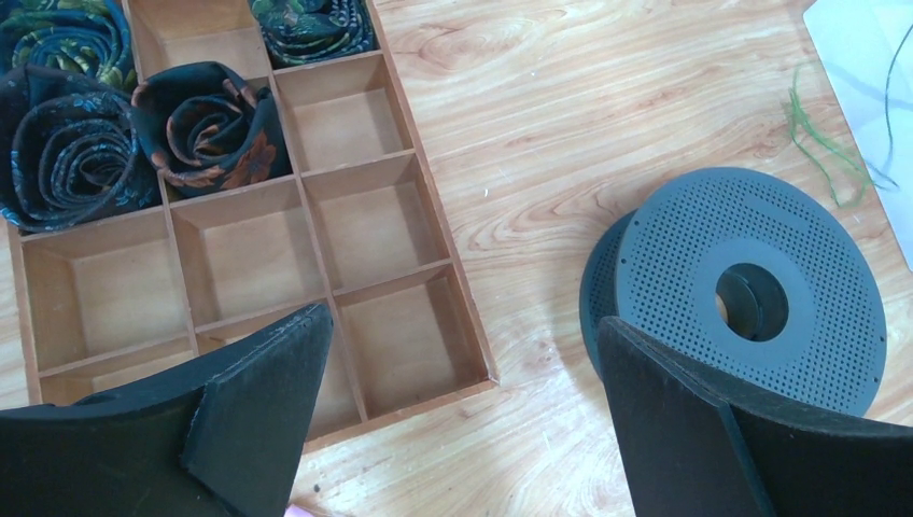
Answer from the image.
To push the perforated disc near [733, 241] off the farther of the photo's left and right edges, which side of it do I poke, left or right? right
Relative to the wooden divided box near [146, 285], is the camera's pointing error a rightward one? yes
